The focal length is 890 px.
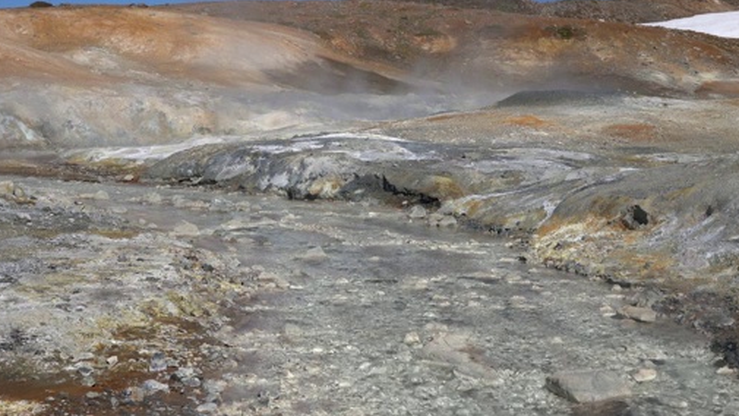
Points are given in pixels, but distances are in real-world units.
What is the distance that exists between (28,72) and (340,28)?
24285mm

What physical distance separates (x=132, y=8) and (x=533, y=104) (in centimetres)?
2602

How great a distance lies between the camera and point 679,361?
875 cm

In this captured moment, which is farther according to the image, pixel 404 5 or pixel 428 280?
pixel 404 5

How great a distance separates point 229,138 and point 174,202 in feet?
26.7

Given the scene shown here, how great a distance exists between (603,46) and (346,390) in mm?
47724

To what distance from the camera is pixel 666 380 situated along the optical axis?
26.8 feet

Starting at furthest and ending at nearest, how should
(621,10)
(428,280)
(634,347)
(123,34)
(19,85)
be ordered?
(621,10) → (123,34) → (19,85) → (428,280) → (634,347)

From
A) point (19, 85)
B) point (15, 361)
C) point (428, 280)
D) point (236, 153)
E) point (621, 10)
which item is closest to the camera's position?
point (15, 361)

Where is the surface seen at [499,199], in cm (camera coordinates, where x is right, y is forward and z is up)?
(255, 1751, 16)

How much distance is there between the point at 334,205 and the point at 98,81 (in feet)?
56.3

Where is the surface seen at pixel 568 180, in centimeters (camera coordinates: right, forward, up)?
(385, 1731, 53)

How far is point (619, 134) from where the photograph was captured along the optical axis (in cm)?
2593

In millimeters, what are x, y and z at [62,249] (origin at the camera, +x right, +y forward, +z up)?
(-3999, 11543, -543)

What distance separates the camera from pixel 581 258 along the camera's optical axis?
13.2 m

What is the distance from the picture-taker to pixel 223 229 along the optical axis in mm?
15930

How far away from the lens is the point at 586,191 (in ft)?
52.0

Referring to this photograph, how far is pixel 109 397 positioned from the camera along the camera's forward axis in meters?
7.14

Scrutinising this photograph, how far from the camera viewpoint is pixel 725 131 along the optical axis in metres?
27.0

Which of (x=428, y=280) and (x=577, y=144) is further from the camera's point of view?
(x=577, y=144)

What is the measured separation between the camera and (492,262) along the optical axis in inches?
532

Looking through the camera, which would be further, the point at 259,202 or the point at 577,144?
the point at 577,144

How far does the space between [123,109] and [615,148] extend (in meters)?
17.2
